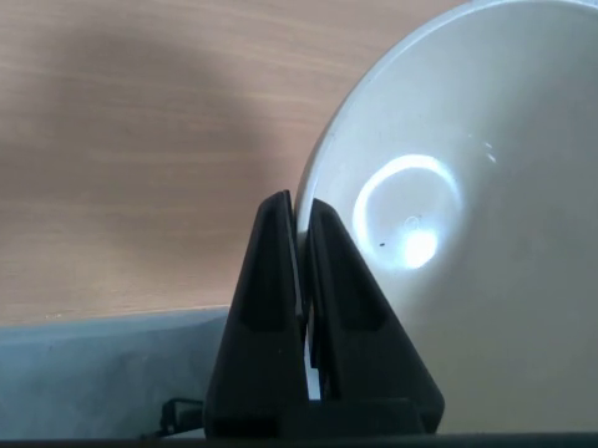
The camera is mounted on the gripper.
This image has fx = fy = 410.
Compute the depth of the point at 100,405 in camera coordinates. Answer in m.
0.832 meters.
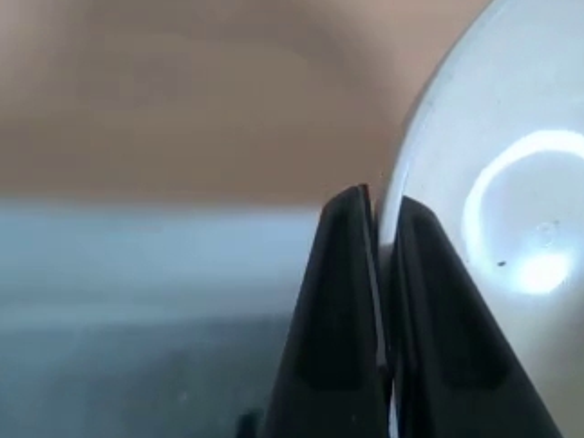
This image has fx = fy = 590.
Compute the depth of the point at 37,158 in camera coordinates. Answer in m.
0.200 meters.
